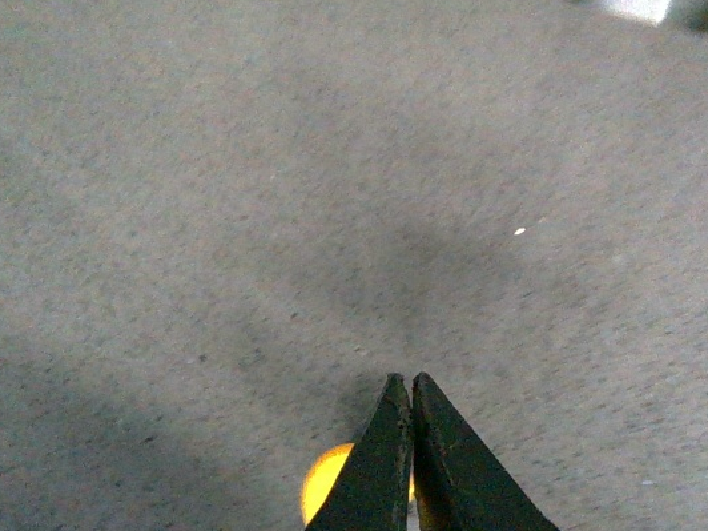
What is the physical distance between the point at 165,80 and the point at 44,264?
0.557 ft

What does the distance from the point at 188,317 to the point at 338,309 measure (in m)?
0.092

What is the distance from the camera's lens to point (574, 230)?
32.1 centimetres

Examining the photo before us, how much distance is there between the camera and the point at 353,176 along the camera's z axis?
0.358 meters

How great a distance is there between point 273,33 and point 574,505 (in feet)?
1.298

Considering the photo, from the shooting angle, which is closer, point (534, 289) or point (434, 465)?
point (434, 465)

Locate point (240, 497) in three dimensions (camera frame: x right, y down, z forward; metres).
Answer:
(-0.059, 0.119, 0.272)

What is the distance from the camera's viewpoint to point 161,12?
1.512ft

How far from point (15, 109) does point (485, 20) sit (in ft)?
1.239

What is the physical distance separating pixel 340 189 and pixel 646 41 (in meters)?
0.257

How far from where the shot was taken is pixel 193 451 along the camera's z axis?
285 mm

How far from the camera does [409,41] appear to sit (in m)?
0.414

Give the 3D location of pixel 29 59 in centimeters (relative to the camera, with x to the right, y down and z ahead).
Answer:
(-27.2, -17.3, 44.8)

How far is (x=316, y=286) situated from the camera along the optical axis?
32.2cm

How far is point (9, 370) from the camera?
31.8cm

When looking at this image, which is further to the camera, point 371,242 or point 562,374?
point 371,242

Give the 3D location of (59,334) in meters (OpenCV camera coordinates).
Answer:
(-0.180, 0.042, 0.326)

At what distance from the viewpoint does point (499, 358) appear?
289 millimetres

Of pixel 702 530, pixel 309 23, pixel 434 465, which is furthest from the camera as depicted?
pixel 309 23

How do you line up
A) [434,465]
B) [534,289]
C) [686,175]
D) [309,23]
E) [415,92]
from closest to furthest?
1. [434,465]
2. [534,289]
3. [686,175]
4. [415,92]
5. [309,23]

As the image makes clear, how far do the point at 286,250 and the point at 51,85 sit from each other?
0.260m

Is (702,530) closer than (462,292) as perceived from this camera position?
Yes

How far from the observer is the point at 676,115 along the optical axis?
0.354 meters
